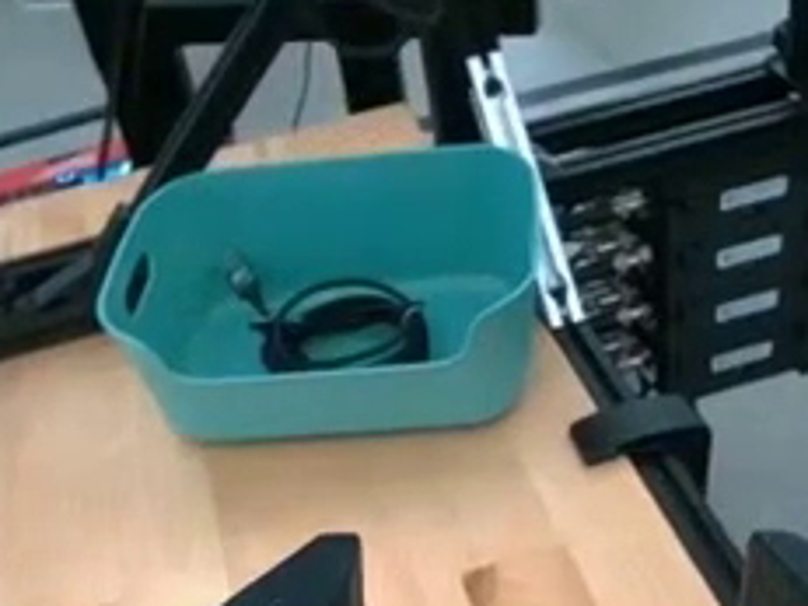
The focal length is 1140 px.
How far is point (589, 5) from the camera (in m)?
2.909
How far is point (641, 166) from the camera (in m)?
0.676
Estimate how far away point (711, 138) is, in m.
0.678
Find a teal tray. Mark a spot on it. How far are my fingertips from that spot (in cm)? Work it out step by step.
Where the fingertips would meet: pixel (562, 602), depth: about 11.0 cm
Teal tray: pixel (414, 218), depth: about 59.4 cm
Forward = object depth - fingertip depth = 59.4 - 11.0 = 48.4 cm
Right of the fingertips: about -3.2 cm
Down from the fingertips: about -11.6 cm
Distance = sqrt(forward^2 + right^2 + down^2) = sqrt(48.4^2 + (-3.2)^2 + (-11.6)^2) = 49.9 cm
